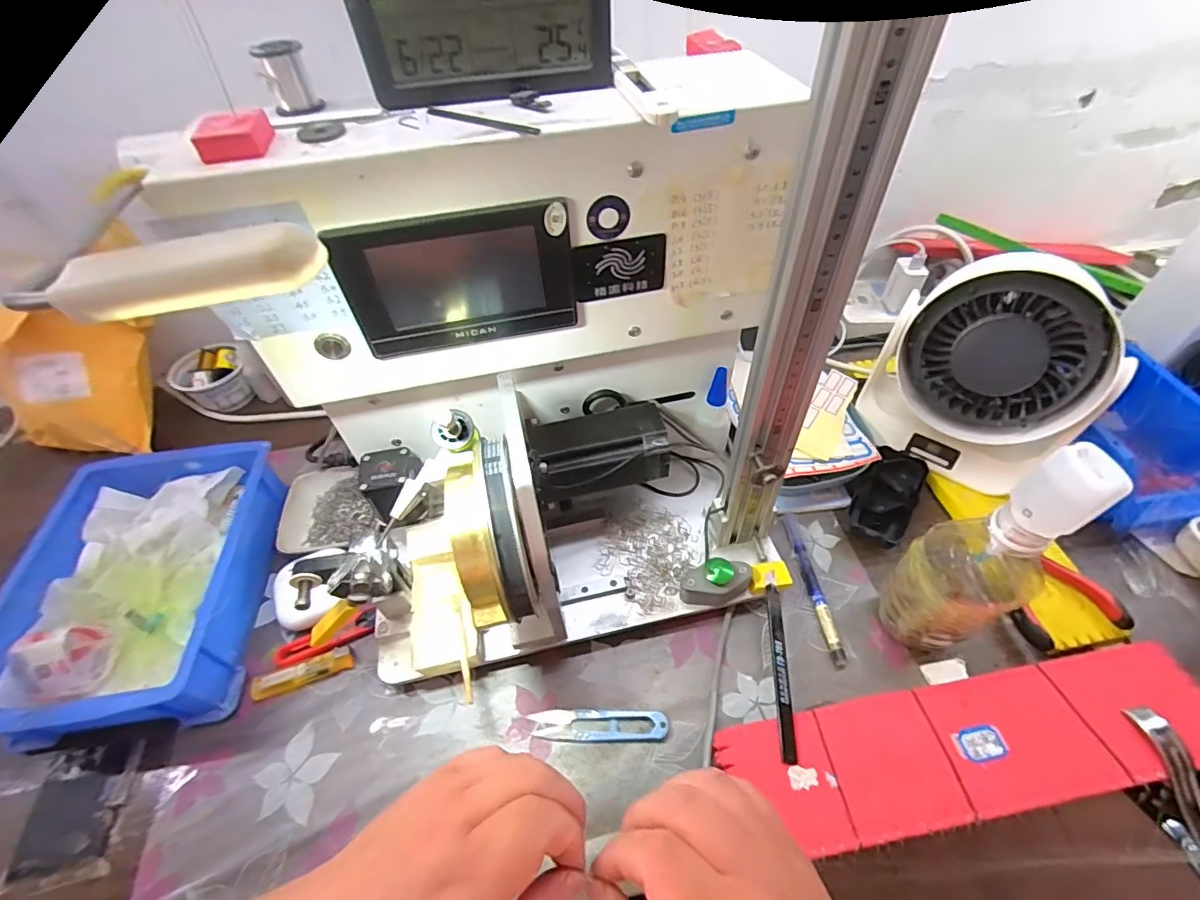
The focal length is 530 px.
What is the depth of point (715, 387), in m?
0.47
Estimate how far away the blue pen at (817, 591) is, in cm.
46.5
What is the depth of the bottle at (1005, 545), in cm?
35.4
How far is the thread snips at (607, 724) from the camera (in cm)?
40.5
